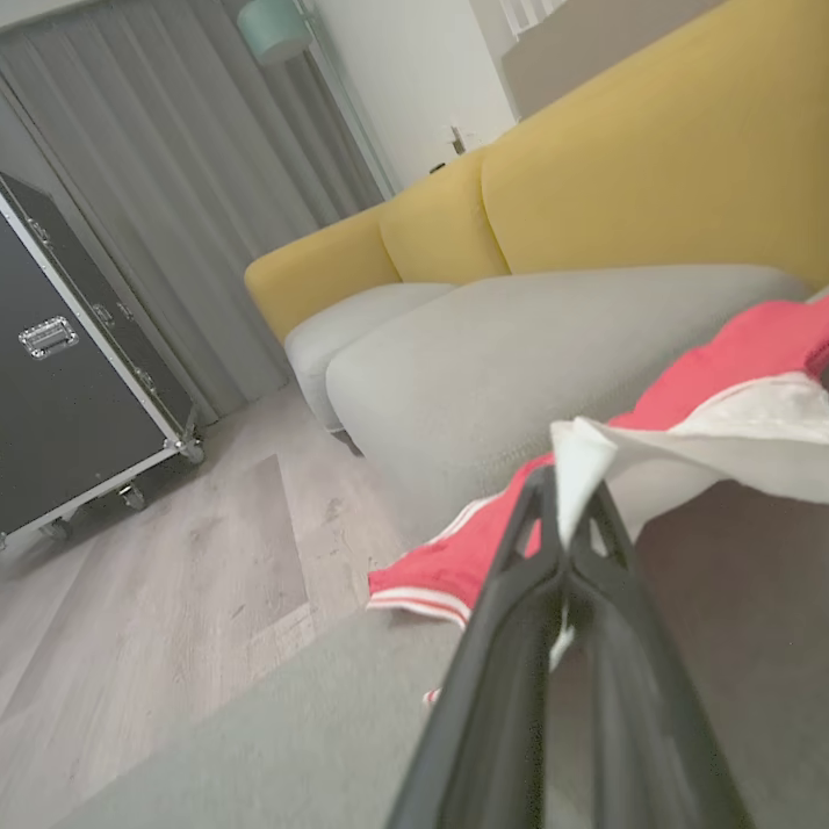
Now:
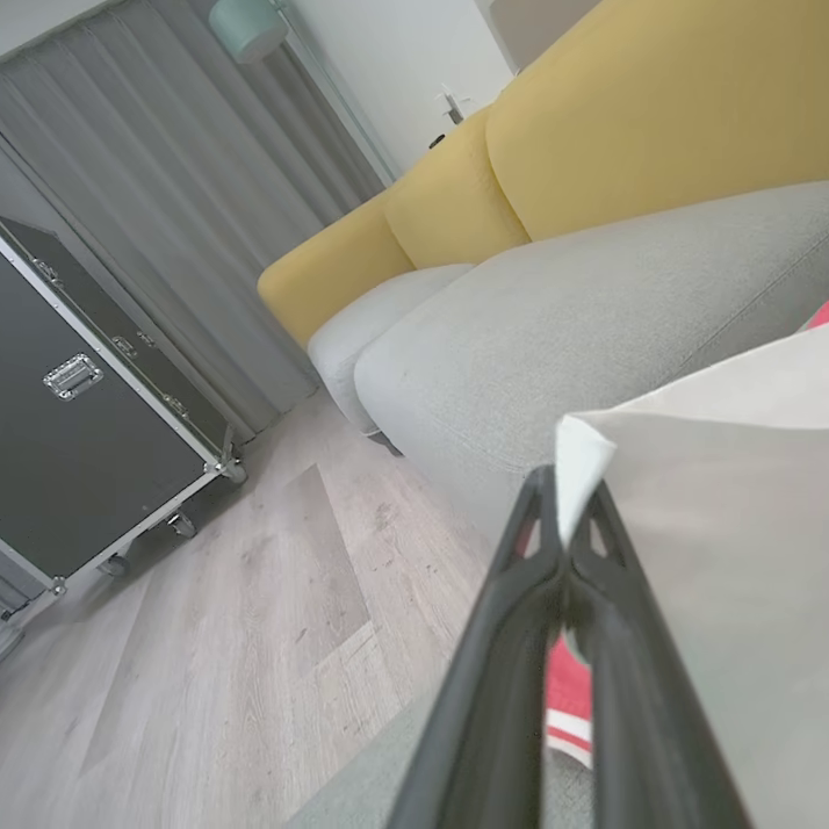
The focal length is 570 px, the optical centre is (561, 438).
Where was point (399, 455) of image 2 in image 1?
[359, 454]
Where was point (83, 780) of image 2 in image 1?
[1, 728]
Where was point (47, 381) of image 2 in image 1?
[21, 338]
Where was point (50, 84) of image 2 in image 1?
[71, 53]
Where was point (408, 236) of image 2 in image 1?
[398, 249]
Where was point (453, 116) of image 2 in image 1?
[456, 147]
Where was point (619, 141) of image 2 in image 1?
[593, 200]
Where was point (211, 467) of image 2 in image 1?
[171, 444]
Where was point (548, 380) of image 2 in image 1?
[491, 397]
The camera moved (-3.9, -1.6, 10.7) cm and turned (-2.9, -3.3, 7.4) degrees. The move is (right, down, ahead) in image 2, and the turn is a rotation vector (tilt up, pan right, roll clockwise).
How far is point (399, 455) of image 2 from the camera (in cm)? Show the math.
In image 1: (359, 454)
Lens distortion: small
Without the rotation = (359, 454) rotated by (2.9, 3.3, -7.4) degrees = (397, 448)
Parallax in y = 448 - 455 = -7 px, too small to triangulate
Estimated depth ~ 167.1 cm
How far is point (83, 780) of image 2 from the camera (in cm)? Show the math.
In image 1: (1, 728)
Lens distortion: too large to triangulate
Estimated depth ~ 113.5 cm
